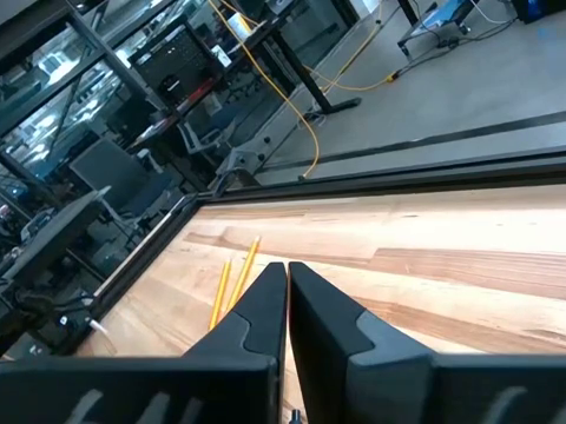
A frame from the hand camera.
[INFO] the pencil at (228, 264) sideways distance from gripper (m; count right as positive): -0.043
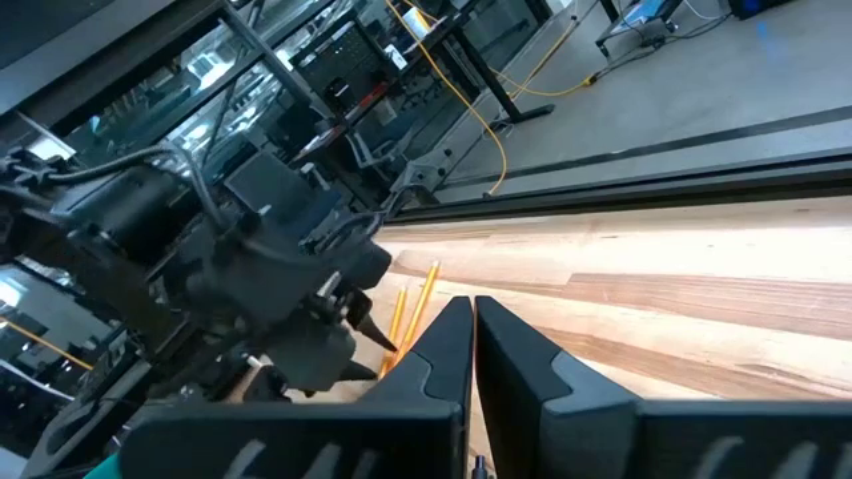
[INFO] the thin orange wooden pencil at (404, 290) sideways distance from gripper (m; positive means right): -0.047
